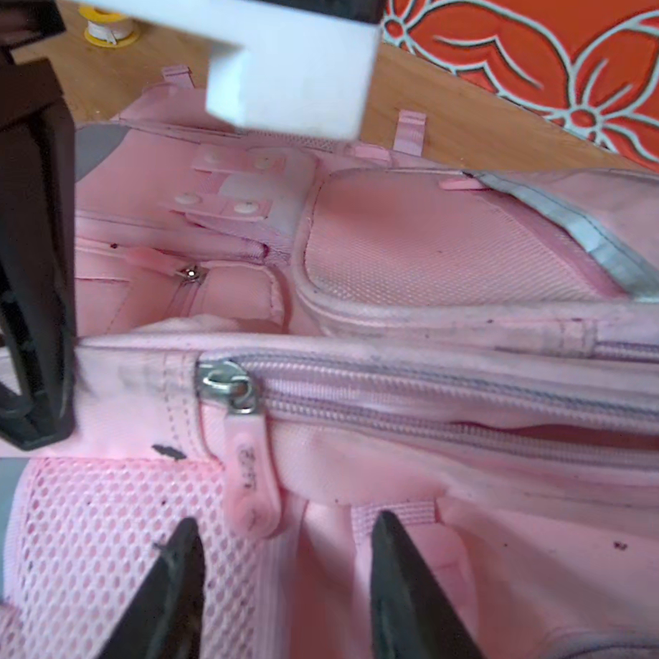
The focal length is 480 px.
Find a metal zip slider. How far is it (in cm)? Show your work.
Pixel: (253, 508)
Endpoints: (222, 360), (260, 539)
Span in pixels = √((260 - 222)² + (539 - 360)²) = 183 px
Actual span ≈ 4.0 cm
Depth = focal length × actual span / span in pixels = 480 × 4.0 / 183 = 10.5 cm
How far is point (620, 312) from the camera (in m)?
0.130
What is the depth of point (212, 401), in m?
0.113
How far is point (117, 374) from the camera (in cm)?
11.9
